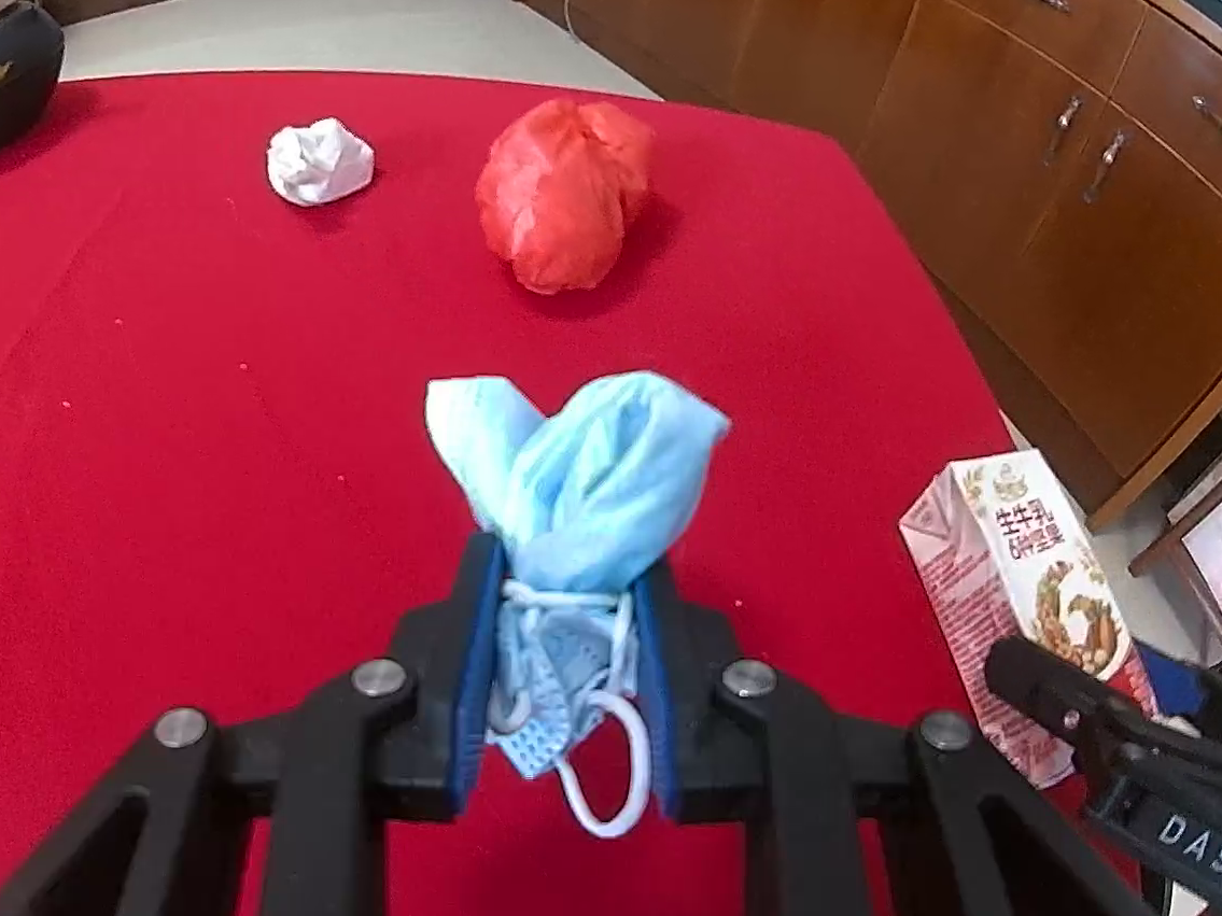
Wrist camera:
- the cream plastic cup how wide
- This photo doesn't show any cream plastic cup.
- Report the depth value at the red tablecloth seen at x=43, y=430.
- It's roughly 181 millimeters from the lens.
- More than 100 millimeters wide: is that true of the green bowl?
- No green bowl in view, so I can't say.
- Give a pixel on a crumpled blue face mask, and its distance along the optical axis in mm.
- x=592, y=483, 102 millimeters
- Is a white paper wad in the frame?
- yes
